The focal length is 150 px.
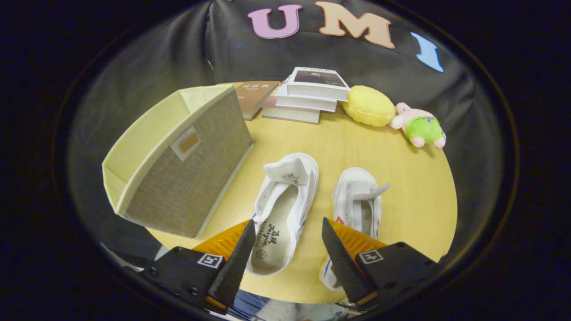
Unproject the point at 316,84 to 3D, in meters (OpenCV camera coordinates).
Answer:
(0.073, -0.248, 0.322)

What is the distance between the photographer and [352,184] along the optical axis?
22.1cm

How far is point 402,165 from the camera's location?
29.6cm

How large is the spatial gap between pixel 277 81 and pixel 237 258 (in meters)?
0.656

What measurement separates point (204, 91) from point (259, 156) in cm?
19.6

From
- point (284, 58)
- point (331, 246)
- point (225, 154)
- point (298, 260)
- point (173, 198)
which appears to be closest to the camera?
point (331, 246)

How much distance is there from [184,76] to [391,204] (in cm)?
109.9

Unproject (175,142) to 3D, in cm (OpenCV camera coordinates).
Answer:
(-12.8, -3.1, 12.6)

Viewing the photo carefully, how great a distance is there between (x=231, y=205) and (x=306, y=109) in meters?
0.314

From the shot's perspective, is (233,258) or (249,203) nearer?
(233,258)

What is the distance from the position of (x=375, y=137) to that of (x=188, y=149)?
43.0 centimetres

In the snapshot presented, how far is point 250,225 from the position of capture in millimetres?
125

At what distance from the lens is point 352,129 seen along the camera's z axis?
1.208 feet

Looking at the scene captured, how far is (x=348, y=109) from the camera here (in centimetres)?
36.4

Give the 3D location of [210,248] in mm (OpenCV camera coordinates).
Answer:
(-57, 68, 79)

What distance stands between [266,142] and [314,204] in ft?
0.618

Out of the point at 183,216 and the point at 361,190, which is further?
the point at 361,190

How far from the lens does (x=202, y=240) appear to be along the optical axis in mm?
194

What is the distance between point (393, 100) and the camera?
0.561 meters

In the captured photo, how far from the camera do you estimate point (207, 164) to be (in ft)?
0.644

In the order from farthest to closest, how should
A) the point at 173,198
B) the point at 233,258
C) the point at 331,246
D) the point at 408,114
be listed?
1. the point at 408,114
2. the point at 173,198
3. the point at 331,246
4. the point at 233,258

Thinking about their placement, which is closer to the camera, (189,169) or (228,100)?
(189,169)

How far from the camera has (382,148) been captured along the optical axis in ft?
1.091
